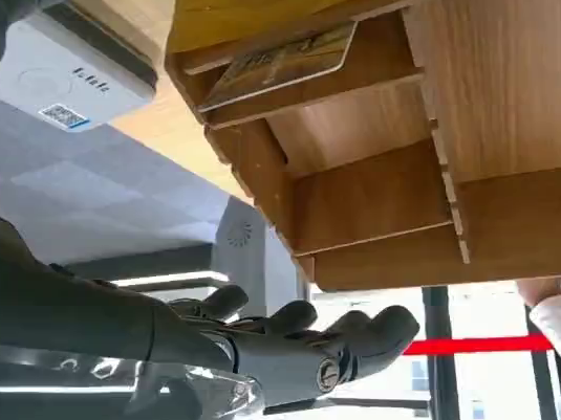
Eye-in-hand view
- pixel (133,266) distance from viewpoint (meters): 3.52
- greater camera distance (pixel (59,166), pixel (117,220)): pixel (117,220)
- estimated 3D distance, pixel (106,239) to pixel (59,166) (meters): 1.17
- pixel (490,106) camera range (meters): 0.23
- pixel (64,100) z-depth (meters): 0.29
